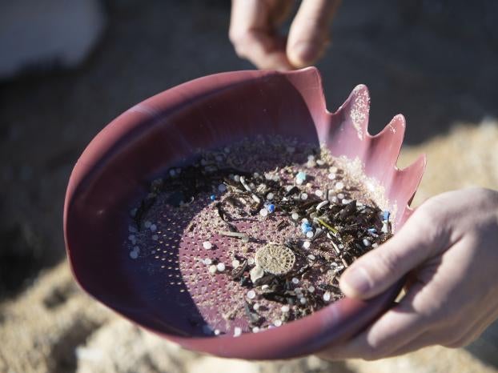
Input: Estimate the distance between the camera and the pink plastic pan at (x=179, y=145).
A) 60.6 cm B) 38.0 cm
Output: A
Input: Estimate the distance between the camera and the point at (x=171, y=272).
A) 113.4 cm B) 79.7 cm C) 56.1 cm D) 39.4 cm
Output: C
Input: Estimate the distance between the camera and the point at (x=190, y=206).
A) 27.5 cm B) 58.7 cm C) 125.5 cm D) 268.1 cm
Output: B
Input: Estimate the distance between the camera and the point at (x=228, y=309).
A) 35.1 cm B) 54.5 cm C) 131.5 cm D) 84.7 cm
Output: B
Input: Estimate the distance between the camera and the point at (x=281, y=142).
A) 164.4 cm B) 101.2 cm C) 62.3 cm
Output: C
